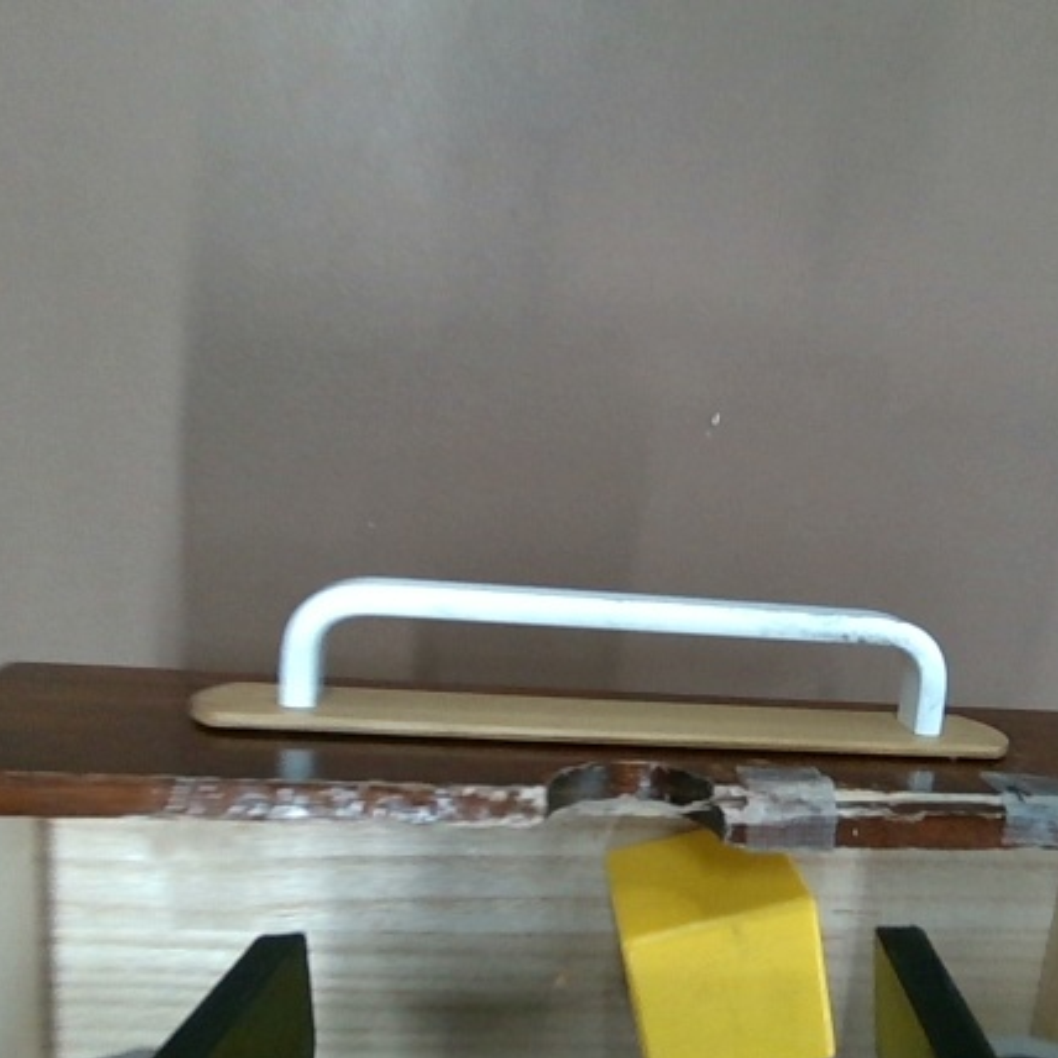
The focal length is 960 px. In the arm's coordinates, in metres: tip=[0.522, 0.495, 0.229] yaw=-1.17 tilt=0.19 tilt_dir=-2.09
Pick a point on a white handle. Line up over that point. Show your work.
White handle: at (367, 594)
Where the gripper would land: (578, 809)
Offset right in the picture ≈ -0.046 m
Offset up in the picture ≈ 0.043 m
Picture right, in the arm's axes = (cos(yaw), sin(yaw)) = (cos(-1.17), sin(-1.17)) = (0.390, -0.921)
Picture up, in the arm's axes = (-sin(yaw), cos(yaw)) = (0.921, 0.390)
Move = offset right × picture right + offset up × picture up = -0.046 × (0.390, -0.921) + 0.043 × (0.921, 0.390) = (0.022, 0.059) m
Target = tip + move = (0.522, 0.495) + (0.022, 0.059) = (0.544, 0.554) m
Distance to move = √(0.022² + 0.059²) = 0.063 m
Lined up before the move (within 0.02 m)? 0.063 ≥ 0.02, so no
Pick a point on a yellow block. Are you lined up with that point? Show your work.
Yellow block: at (718, 925)
Where the gripper would land: (578, 809)
Offset right in the picture ≈ 0.032 m
Offset up in the picture ≈ -0.034 m
Picture right, in the arm's axes = (cos(yaw), sin(yaw)) = (cos(-1.17), sin(-1.17)) = (0.390, -0.921)
Picture up, in the arm's axes = (-sin(yaw), cos(yaw)) = (0.921, 0.390)
Move = offset right × picture right + offset up × picture up = 0.032 × (0.390, -0.921) + (-0.034) × (0.921, 0.390) = (-0.019, -0.043) m
Target = tip + move = (0.522, 0.495) + (-0.019, -0.043) = (0.503, 0.452) m
Distance to move = √((-0.019)² + (-0.043)²) = 0.047 m
Lined up (within 0.02 m)? 0.047 ≥ 0.02, so no
